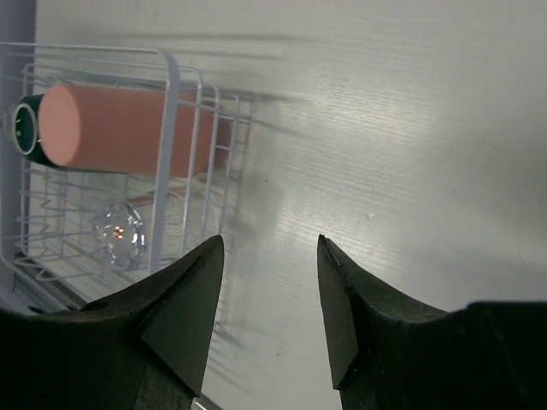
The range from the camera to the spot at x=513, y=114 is 22.0 centimeters.
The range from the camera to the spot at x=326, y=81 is 29.0 centimeters.
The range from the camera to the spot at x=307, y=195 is 31.1 centimeters.
